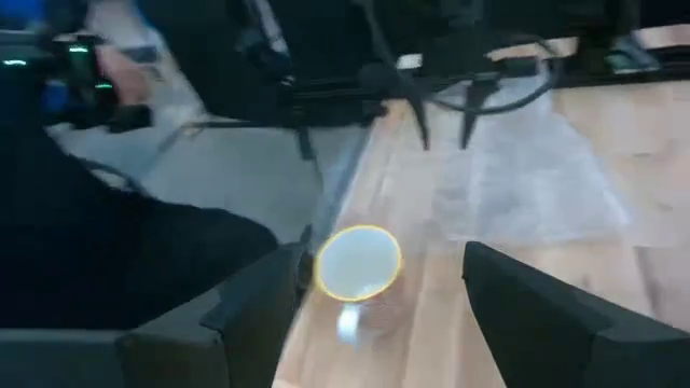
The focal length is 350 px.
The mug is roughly 3 inches across.
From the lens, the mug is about 13 inches away.
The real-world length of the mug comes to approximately 5 inches.
